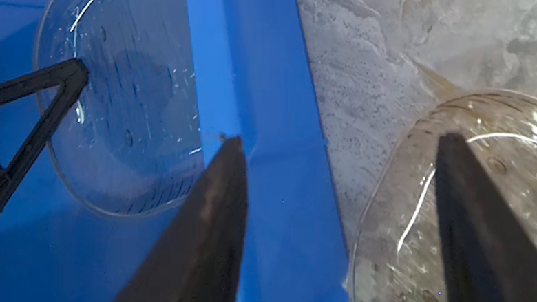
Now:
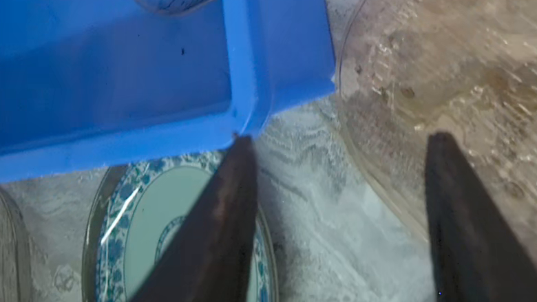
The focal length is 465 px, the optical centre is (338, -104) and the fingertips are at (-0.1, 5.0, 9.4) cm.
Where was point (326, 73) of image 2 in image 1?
[338, 279]
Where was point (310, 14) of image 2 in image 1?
[317, 205]
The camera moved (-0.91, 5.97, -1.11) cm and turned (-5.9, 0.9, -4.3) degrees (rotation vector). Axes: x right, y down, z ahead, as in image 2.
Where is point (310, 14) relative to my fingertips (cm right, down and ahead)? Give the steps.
Match in image 1: (317, 205)
Lens distortion: small
Without the rotation = (317, 205) rotated by (5.9, -0.9, 4.3) degrees = (291, 138)
Shift in y = 138 − 14 = 124 px
Pixels from centre = 138 − (-104) = 242 px
Depth = (focal length × move down − pixels from centre × move ahead) ÷ shift = (465 × 5.97 − 242 × (-1.11)) ÷ 124 = (2776.05 − (-268.62)) ÷ 124 = 3044.67 ÷ 124 = 24.6 cm
Right of the camera ≈ -1.5 cm
Down from the camera ≈ 5.8 cm
Offset = (right, down, depth) − fingertips = (-1.5, 5.8, 24.6) − (-0.1, 5.0, 9.4) = (-1.4, 0.8, 15.2) cm
Would the fingertips close on that exact spot? no
